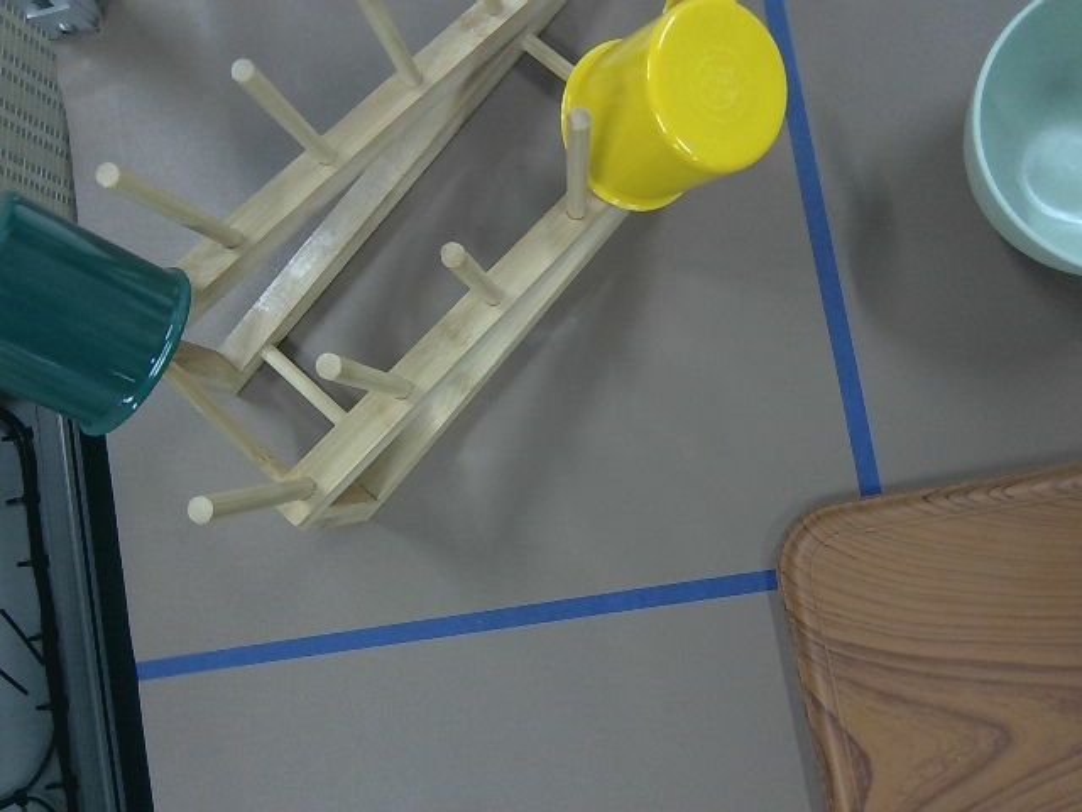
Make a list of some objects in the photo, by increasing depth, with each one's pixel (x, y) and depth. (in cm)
dark green mug: [90, 325], 28.2 cm
yellow mug: [695, 95], 29.7 cm
brown wooden tray: [937, 633], 36.6 cm
light green bowl: [1023, 124], 37.1 cm
wooden mug rack: [379, 149], 37.7 cm

